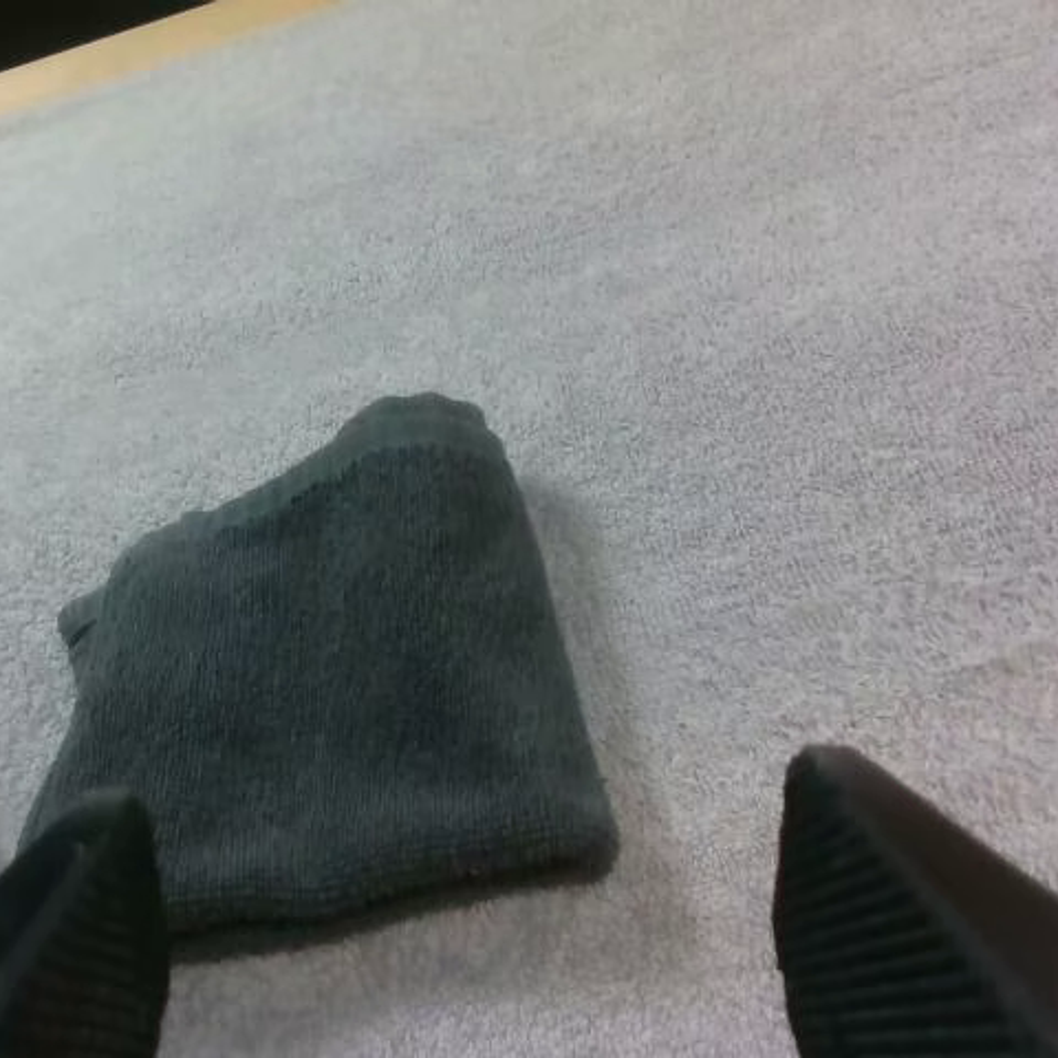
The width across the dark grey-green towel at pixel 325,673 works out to 12.5 cm.
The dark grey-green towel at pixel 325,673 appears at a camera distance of 33.0 cm.
